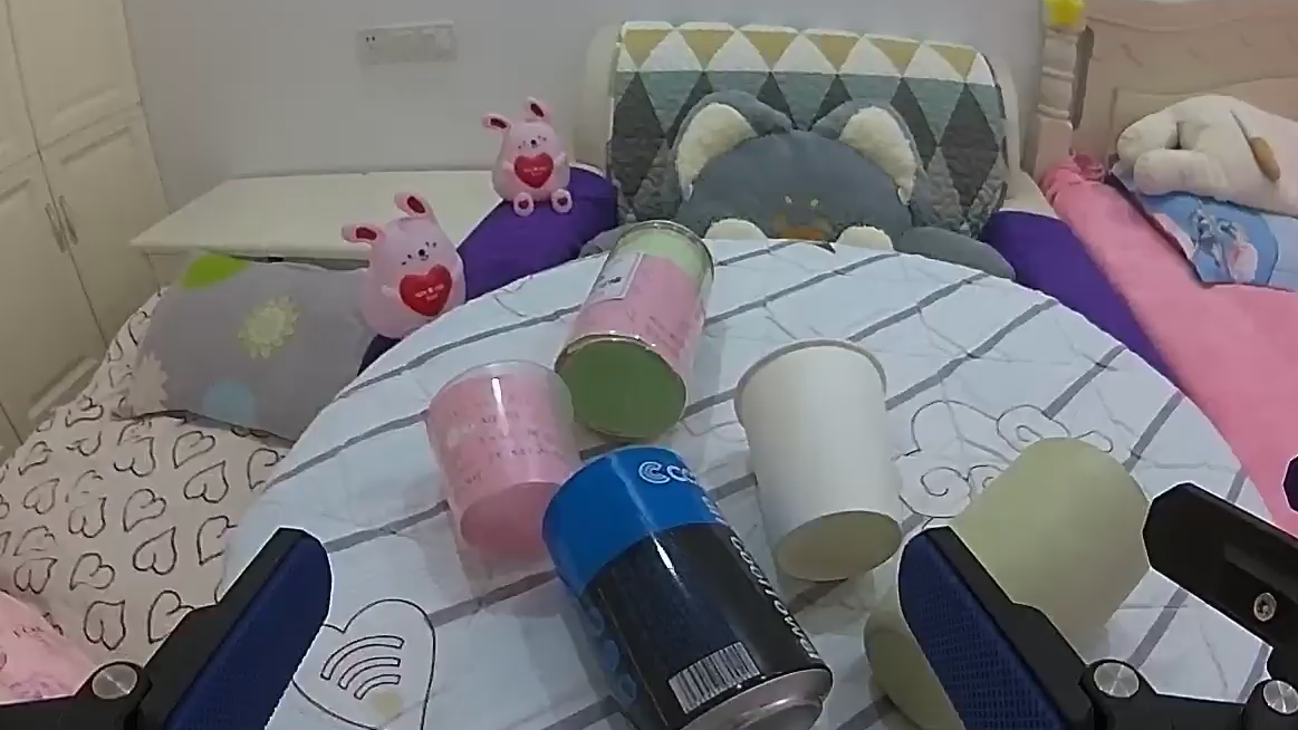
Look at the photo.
From the camera's view, which side of the white paper cup @ (814,399) should I push, left or right, to slide it toward the pink cup @ (498,424)?
right
Which direction, left or right, would you tug the grey plush cushion @ (249,343) to get it nearer the middle of the image?
right
From the viewpoint of someone facing the lens, which side is the blue can @ (709,665) on when compared to the pink cup @ (498,424), right or left?
left
Moving at the same steady speed straight from the camera, which could the gripper reach first, the blue can @ (709,665) or the pink cup @ (498,424)?
the blue can
If the camera were level and pointing due north, would the grey plush cushion @ (249,343) be toward the west or east?
west
Would the blue can @ (709,665) need a longer hook than the white paper cup @ (814,399) to pull it in to the camera?
no
